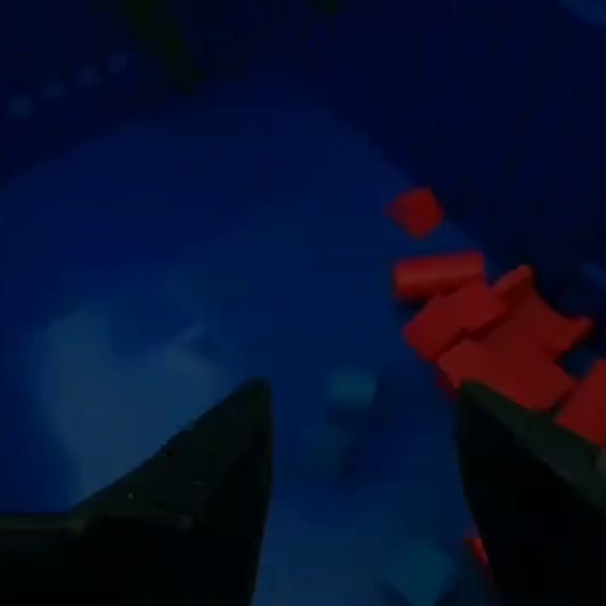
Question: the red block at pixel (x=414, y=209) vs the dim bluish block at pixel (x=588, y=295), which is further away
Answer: the red block

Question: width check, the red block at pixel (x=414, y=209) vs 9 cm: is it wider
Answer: nope

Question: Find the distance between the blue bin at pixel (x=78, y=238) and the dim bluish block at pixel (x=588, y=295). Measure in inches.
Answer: approx. 15.2 in

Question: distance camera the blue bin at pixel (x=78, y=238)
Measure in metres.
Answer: approx. 0.455 m

